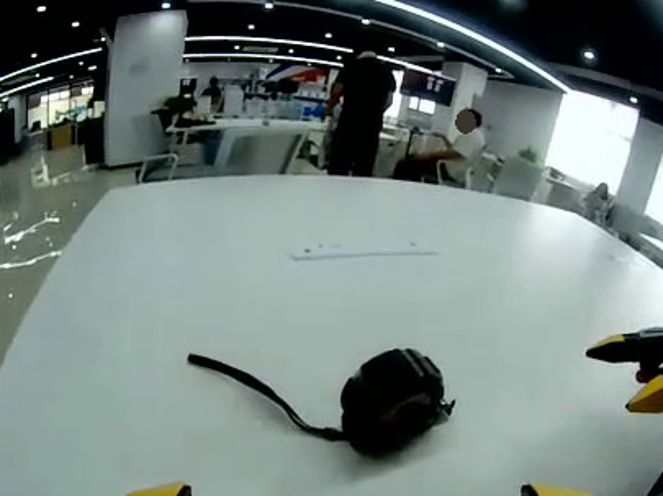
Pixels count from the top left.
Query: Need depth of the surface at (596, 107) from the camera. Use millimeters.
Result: 4212
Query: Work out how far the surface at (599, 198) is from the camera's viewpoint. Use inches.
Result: 135.0
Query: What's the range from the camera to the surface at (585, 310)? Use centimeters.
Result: 52.3
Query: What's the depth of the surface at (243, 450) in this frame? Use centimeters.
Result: 24.5
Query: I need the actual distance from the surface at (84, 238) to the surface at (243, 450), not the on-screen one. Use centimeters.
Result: 60.6
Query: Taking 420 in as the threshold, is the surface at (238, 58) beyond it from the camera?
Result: No.
